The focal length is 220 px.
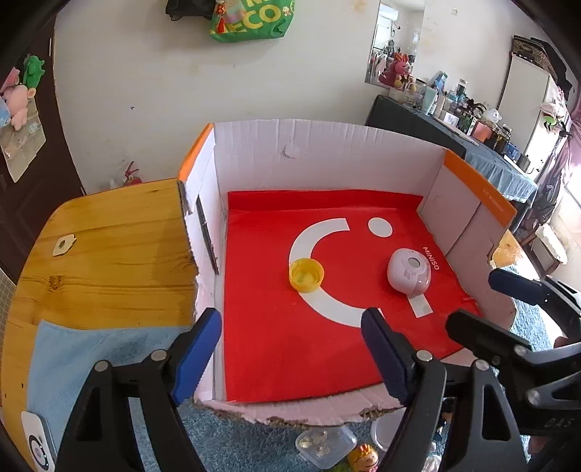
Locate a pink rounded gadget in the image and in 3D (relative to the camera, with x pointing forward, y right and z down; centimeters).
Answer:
(409, 271), at (18.6, 11.0, 1.8)

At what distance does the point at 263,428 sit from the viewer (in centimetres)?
11.8

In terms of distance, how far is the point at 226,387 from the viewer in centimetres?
12.9

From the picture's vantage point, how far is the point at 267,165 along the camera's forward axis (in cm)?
21.6

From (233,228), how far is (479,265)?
28.0 centimetres

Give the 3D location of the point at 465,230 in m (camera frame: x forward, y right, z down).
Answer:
(0.203, 0.206, -0.026)

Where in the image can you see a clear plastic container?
[325,445]

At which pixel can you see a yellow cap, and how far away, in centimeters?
[306,275], 19.8 centimeters

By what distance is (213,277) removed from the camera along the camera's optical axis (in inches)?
7.53

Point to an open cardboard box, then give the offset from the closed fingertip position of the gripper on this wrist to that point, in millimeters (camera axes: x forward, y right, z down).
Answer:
[327, 156], offset (89, 39, -136)

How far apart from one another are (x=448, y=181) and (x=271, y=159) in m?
0.219

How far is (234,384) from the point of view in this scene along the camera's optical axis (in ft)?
0.435

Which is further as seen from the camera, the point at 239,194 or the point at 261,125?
the point at 239,194

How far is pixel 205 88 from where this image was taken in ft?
2.623

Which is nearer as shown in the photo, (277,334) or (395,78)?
(277,334)

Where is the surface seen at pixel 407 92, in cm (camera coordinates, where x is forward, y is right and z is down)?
(80.9, 60.0, -82.1)

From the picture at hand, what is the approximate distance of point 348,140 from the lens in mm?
208

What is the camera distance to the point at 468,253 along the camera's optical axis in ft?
0.655

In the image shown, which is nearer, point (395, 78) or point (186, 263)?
point (186, 263)

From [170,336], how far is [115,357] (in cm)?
5.9

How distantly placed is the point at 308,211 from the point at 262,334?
0.155 m
